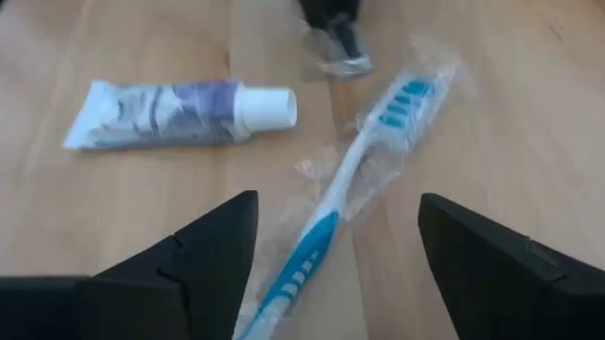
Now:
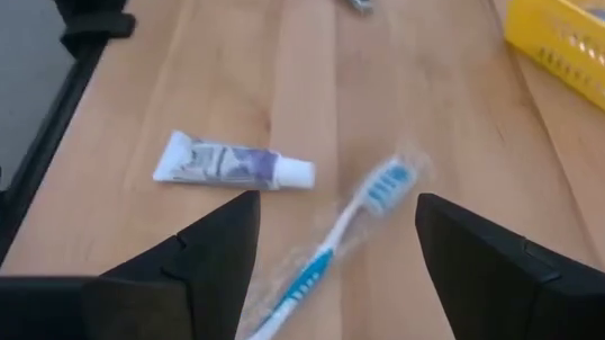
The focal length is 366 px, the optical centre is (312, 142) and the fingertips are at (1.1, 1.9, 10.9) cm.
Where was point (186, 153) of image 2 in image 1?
[110, 107]
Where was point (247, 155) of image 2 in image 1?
[193, 91]
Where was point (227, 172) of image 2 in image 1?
[167, 121]
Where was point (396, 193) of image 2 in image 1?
[423, 112]
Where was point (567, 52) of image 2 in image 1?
out of view
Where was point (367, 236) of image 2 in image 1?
[387, 183]
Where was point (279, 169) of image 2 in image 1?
[242, 106]
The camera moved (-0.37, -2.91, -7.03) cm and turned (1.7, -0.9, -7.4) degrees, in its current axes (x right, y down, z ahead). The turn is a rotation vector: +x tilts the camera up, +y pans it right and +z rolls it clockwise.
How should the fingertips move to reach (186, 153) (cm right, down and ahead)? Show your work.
Same point in image 1: (110, 107)
Lens distortion: small
Corrected for the turn = (110, 107) rotated by (-1.7, 0.9, 7.4) degrees = (123, 93)
Parallax in x = 123 - 186 = -63 px
Pixels from centre = 123 - 312 = -189 px
Depth = (focal length * move right - pixels from centre * move ahead) / parallax = (366 * (-0.37) - (-189) * (-7.03)) / (-63) = (-135.42 - 1328.67) / (-63) = -1464.09 / (-63) = 23.2 cm
Right of the camera = (x - centre x) * depth / focal length = (186 - 312) * 23.2 / 366 = -8.0 cm
Down from the camera = (y - centre y) * depth / focal length = (153 - 142) * 23.2 / 366 = 0.7 cm
Offset = (right, down, depth) - fingertips = (-8.0, 0.7, 23.2) - (1.1, 1.9, 10.9) = (-9.1, -1.2, 12.3) cm
Would the fingertips close on that exact spot? no
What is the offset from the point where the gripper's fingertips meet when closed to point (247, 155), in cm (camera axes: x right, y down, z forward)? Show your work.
Same point in image 1: (193, 91)
Lens distortion: small
Corrected for the turn = (193, 91) rotated by (-1.7, 0.9, 7.4) degrees = (207, 88)
Parallax in y = 88 - 155 = -67 px
Pixels from centre = 88 - 142 = -54 px
Depth = (focal length * move down - pixels from centre * move ahead) / parallax = (366 * (-2.91) - (-54) * (-7.03)) / (-67) = (-1065.06 - 379.62) / (-67) = -1444.68 / (-67) = 21.6 cm
Right of the camera = (x - centre x) * depth / focal length = (247 - 312) * 21.6 / 366 = -3.8 cm
Down from the camera = (y - centre y) * depth / focal length = (155 - 142) * 21.6 / 366 = 0.8 cm
Offset = (right, down, depth) - fingertips = (-3.8, 0.8, 21.6) - (1.1, 1.9, 10.9) = (-4.9, -1.1, 10.7) cm
Would the fingertips close on that exact spot? no
